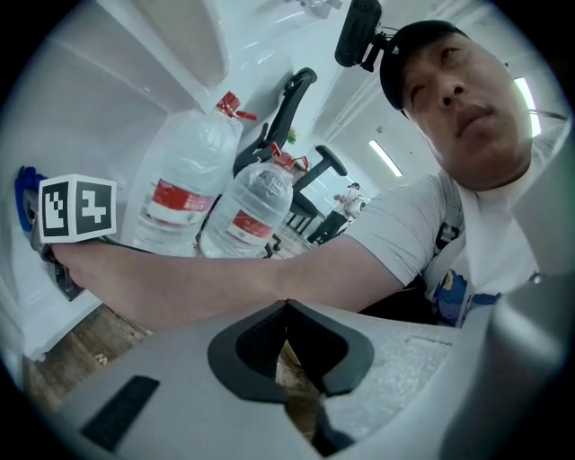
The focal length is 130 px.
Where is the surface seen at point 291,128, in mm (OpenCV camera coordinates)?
(38, -1026, 1183)

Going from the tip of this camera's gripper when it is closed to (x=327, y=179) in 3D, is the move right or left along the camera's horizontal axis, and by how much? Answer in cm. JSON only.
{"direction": "right", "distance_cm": 117.3}

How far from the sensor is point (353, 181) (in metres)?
3.85

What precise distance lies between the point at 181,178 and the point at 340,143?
4357mm

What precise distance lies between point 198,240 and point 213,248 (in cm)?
9.0

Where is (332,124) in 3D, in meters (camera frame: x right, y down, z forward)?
(1.126, -2.663, 2.804)

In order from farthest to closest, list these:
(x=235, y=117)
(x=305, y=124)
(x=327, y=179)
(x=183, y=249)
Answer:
(x=327, y=179)
(x=305, y=124)
(x=183, y=249)
(x=235, y=117)

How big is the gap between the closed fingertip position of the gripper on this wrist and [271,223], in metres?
0.41

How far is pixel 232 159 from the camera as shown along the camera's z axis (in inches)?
13.09

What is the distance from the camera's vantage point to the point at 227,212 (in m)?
0.45

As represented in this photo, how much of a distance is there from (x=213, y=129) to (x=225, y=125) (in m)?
0.04

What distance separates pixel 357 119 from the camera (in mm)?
2413

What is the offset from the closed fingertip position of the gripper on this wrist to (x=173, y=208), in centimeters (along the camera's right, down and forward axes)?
(-27.6, -10.5, 15.4)

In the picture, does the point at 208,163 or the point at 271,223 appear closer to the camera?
the point at 208,163

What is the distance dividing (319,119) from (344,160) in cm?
140.9

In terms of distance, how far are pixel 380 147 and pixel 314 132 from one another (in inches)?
75.96

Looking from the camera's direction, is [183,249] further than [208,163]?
Yes

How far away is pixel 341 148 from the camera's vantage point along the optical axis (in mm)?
3556

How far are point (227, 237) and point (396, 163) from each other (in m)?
4.18

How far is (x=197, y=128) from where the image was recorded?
209 millimetres

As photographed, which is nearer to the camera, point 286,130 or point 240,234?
point 240,234

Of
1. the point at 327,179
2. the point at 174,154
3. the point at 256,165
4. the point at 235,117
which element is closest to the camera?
the point at 174,154

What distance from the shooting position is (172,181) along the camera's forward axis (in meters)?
0.23

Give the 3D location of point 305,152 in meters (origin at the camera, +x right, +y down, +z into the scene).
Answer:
(0.510, -2.328, 3.687)

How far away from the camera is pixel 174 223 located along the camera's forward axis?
0.934ft

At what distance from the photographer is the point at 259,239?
0.51 meters
